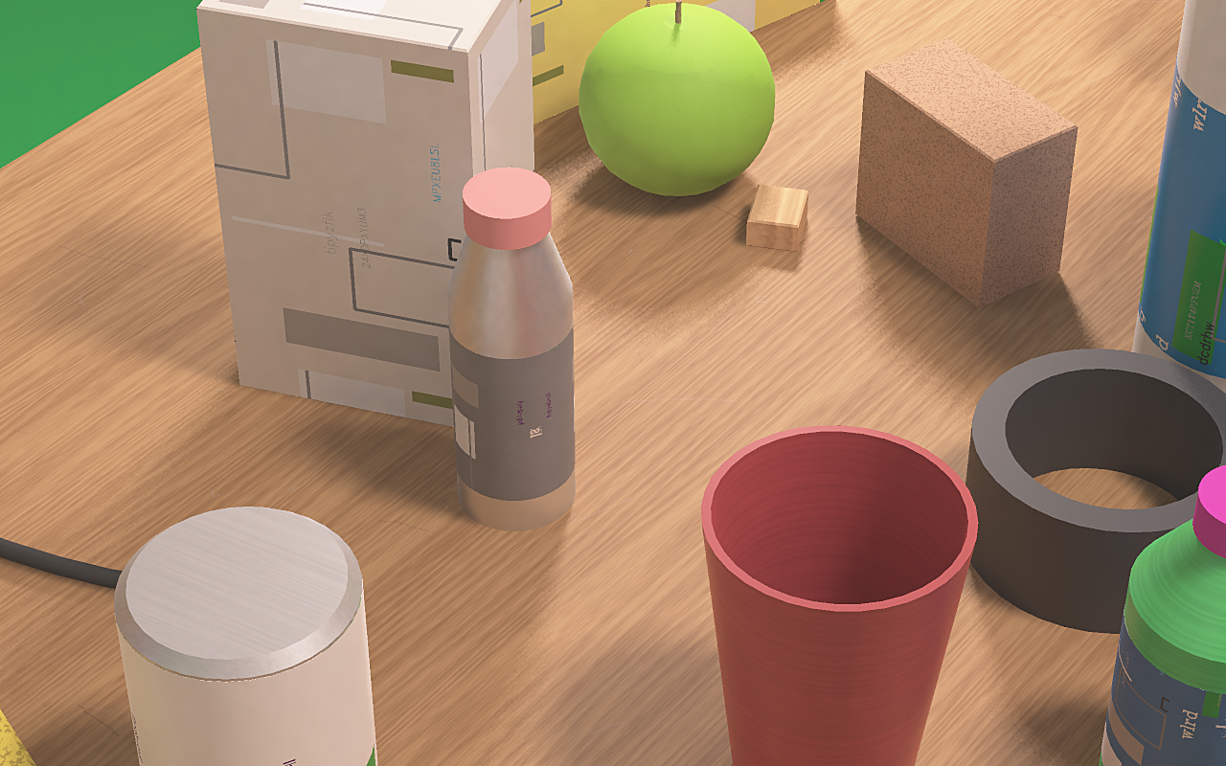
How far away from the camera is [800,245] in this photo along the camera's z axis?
1.124 m

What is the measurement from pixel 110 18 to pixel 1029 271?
1.670 meters

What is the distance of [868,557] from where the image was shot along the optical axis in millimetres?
884

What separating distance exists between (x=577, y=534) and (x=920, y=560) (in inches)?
6.44

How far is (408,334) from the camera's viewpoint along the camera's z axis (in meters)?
1.011

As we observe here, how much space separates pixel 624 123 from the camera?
3.633ft

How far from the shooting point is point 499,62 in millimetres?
961

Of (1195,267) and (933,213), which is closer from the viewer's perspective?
(1195,267)

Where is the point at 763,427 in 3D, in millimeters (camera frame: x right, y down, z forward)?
(57, 17, 1034)

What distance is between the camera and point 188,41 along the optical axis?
2.572 m

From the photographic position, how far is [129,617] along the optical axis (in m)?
0.800

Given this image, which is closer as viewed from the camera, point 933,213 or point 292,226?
point 292,226

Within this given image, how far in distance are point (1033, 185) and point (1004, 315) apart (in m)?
0.055

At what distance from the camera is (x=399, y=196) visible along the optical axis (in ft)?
3.185

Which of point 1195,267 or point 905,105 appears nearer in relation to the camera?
point 1195,267

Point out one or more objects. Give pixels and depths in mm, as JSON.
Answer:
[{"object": "box", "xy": [356, 182], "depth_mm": 973}]

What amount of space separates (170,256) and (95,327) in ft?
0.174

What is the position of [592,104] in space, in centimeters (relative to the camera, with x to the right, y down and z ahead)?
(-0.8, -11.5, 111.9)
